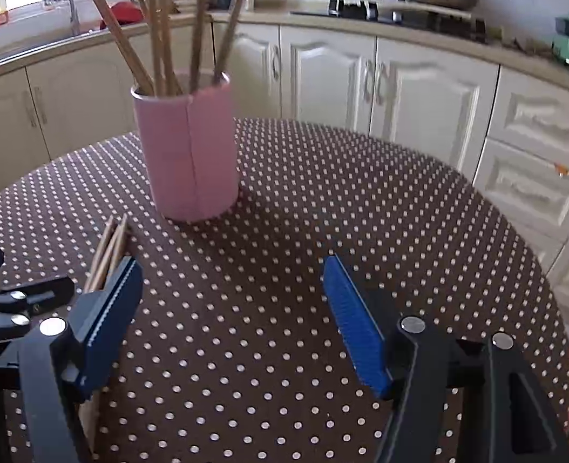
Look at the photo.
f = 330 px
1. Say the depth of the loose chopsticks @ column 110, row 252.
Options: 3.3 in | 2.0 in | 5.4 in | 8.9 in
8.9 in
2. Find the distance between the counter @ column 393, row 32 and the camera.
Options: 15.7 in | 33.1 in
33.1 in
3. Work out how far point column 245, row 234 is from the camera's viewpoint.
Options: 10.3 in | 20.5 in
10.3 in
4. Out of point column 12, row 317 and point column 248, row 153, which one is the farther away?
Options: point column 12, row 317 | point column 248, row 153
point column 248, row 153
5. I want the one farther from the camera, point column 228, row 412 or point column 372, row 115.
Options: point column 372, row 115 | point column 228, row 412
point column 372, row 115
6. Tell me how far into the scene point column 156, row 431 sits, measured from the camera.
Options: 5.5 in | 10.0 in
5.5 in
